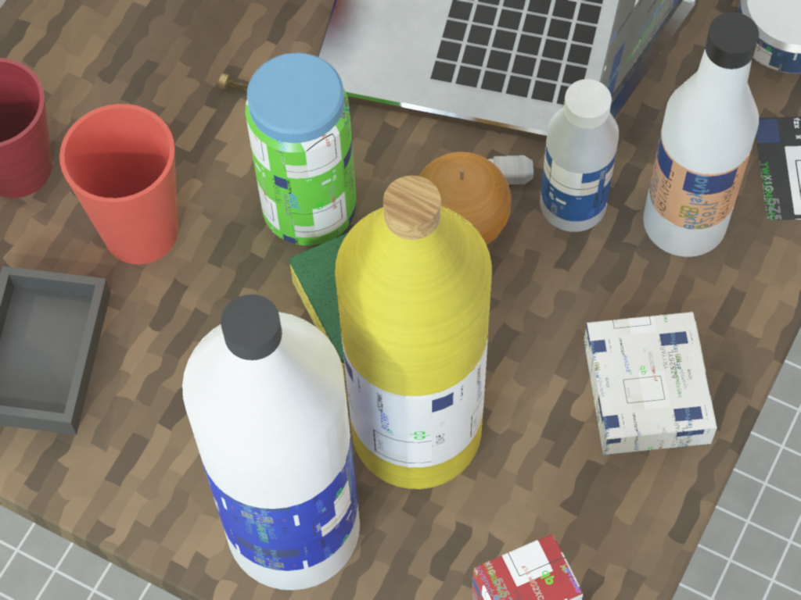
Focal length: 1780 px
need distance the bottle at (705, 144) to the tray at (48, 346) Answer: 0.47m
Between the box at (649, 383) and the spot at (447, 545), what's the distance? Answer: 0.17m
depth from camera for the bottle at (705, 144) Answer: 1.14m
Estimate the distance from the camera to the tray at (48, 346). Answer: 1.24m
